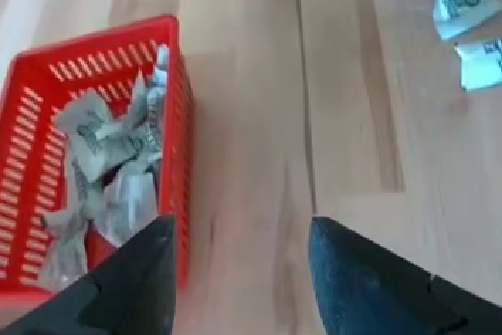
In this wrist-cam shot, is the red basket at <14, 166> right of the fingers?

nope

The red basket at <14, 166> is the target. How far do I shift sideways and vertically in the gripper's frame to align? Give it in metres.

0.120 to the left / 0.041 down

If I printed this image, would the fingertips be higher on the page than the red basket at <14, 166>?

nope

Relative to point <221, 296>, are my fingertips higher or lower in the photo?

higher

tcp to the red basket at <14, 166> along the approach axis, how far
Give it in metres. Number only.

0.152

